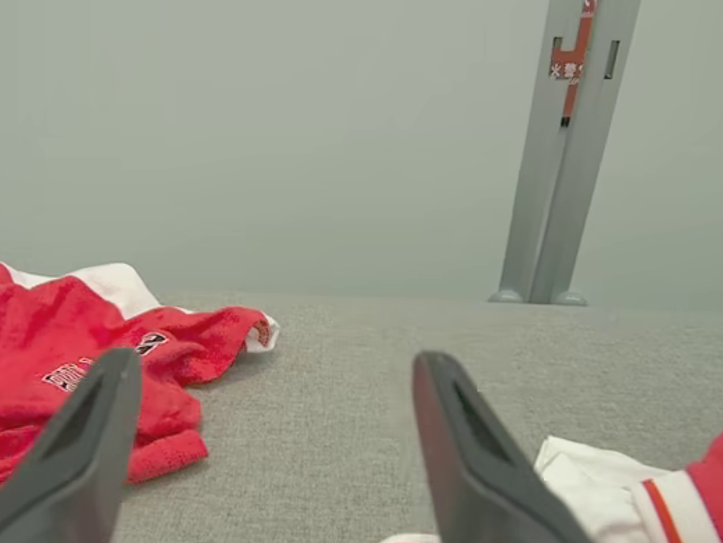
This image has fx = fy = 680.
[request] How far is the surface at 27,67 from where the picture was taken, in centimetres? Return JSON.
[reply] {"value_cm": 65.8}
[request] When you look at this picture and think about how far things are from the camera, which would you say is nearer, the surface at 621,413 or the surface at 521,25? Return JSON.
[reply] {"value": "surface at 621,413"}
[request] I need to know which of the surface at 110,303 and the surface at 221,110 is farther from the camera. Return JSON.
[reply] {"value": "surface at 221,110"}
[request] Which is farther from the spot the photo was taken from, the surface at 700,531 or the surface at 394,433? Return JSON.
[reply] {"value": "surface at 394,433"}
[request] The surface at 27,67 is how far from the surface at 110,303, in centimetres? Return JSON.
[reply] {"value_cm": 40.3}
